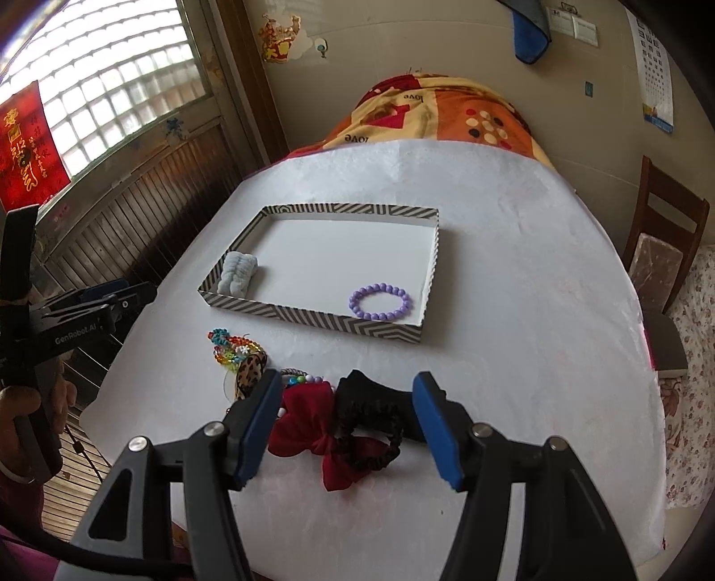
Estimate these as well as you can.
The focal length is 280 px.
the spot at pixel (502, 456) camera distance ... 6.0 centimetres.
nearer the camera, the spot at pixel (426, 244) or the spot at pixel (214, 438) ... The spot at pixel (214, 438).
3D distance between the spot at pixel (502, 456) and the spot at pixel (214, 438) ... 8.5 centimetres.
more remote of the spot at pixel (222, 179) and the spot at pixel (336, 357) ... The spot at pixel (222, 179).
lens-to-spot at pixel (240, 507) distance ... 20.9 centimetres.
